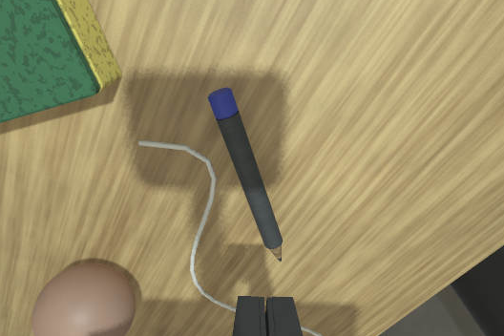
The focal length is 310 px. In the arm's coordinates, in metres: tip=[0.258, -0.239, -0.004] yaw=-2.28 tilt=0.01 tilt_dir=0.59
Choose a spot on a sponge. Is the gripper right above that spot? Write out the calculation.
Sponge: pixel (14, 45)
Going straight down, the gripper lands at: (260, 205)
Offset right in the picture ≈ -0.106 m
Offset up in the picture ≈ 0.092 m
Picture right, in the arm's axes = (cos(yaw), sin(yaw)) = (cos(-2.28), sin(-2.28)) = (-0.651, -0.759)
Picture up, in the arm's axes = (-sin(yaw), cos(yaw)) = (0.759, -0.651)
Move = offset right × picture right + offset up × picture up = -0.106 × (-0.651, -0.759) + 0.092 × (0.759, -0.651) = (0.139, 0.021) m
Goal = tip + move = (0.258, -0.239) + (0.139, 0.021) = (0.397, -0.218) m
Distance to move = √(0.139² + 0.021²) = 0.141 m
Lined up (within 0.02 m)? 0.141 ≥ 0.02, so no
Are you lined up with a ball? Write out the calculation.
Ball: pixel (83, 312)
Going straight down, the gripper lands at: (260, 205)
Offset right in the picture ≈ -0.109 m
Offset up in the picture ≈ -0.058 m
Picture right, in the arm's axes = (cos(yaw), sin(yaw)) = (cos(-2.28), sin(-2.28)) = (-0.651, -0.759)
Picture up, in the arm's axes = (-sin(yaw), cos(yaw)) = (0.759, -0.651)
Move = offset right × picture right + offset up × picture up = -0.109 × (-0.651, -0.759) + (-0.058) × (0.759, -0.651) = (0.027, 0.120) m
Goal = tip + move = (0.258, -0.239) + (0.027, 0.120) = (0.285, -0.119) m
Distance to move = √(0.027² + 0.120²) = 0.123 m
Lined up (within 0.02 m)? 0.123 ≥ 0.02, so no
